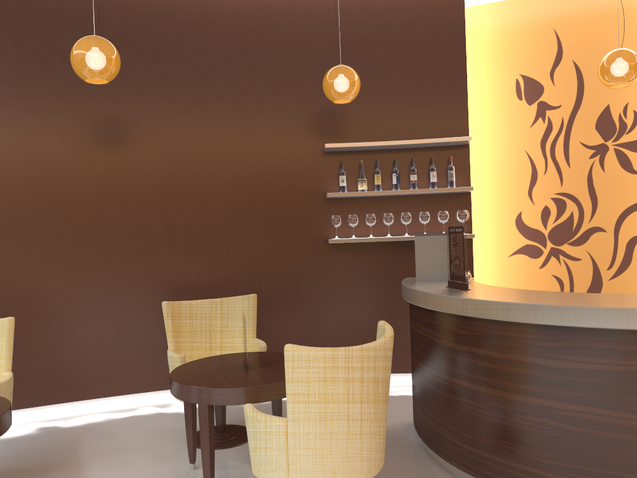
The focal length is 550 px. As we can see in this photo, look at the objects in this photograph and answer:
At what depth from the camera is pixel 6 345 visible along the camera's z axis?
3541 mm

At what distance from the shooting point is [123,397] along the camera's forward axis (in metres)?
5.00

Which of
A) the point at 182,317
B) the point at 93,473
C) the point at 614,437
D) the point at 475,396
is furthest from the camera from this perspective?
the point at 182,317

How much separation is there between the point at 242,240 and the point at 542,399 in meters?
3.13

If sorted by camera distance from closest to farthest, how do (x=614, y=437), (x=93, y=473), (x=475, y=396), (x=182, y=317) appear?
1. (x=614, y=437)
2. (x=475, y=396)
3. (x=93, y=473)
4. (x=182, y=317)

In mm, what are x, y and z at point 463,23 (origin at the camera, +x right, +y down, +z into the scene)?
(1347, -1993, 5115)

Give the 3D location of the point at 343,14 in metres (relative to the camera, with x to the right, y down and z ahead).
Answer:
(0.24, -2.12, 5.22)

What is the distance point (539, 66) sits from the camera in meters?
5.61

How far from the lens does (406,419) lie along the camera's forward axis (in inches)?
169

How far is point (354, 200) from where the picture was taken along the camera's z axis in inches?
207

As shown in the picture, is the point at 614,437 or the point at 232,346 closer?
the point at 614,437

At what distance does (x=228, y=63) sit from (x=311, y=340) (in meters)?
2.71

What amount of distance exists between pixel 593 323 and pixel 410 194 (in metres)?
2.74

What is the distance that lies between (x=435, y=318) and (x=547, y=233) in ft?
9.37

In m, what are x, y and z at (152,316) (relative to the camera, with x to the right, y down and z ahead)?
(-1.50, 0.70, 4.98)

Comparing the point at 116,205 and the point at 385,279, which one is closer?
the point at 116,205

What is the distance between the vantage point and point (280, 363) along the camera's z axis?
3.44 meters

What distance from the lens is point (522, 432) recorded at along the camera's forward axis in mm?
2830

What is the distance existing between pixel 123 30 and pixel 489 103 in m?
3.67

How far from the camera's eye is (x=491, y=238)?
19.1ft

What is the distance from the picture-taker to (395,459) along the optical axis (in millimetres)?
3567

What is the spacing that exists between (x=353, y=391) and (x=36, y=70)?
3.97 meters
